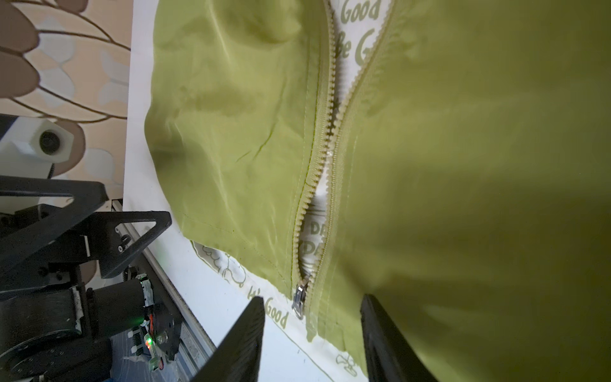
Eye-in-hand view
Of the two, the point at (x=543, y=195) and the point at (x=437, y=304), which is closest to the camera?
The point at (x=543, y=195).
Give me the depth of the point at (x=267, y=263).
0.168 m.
what depth is the point at (x=212, y=177) at
0.190 m.
